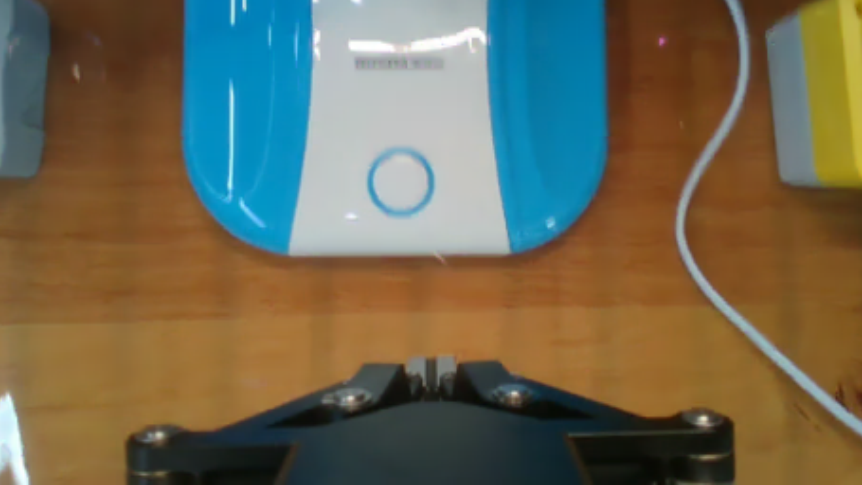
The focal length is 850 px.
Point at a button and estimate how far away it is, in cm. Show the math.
Position in the image: (400, 173)
Opposite edges: (400, 148), (400, 216)
Size in the image = 216 − 148 = 68 px
Physical size ≈ 2.7 cm
Distance = focal length × physical size ÷ size in the image = 850 × 2.7 ÷ 68 = 33.8 cm
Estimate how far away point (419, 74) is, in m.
0.332
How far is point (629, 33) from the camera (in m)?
0.374
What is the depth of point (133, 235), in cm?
35.0
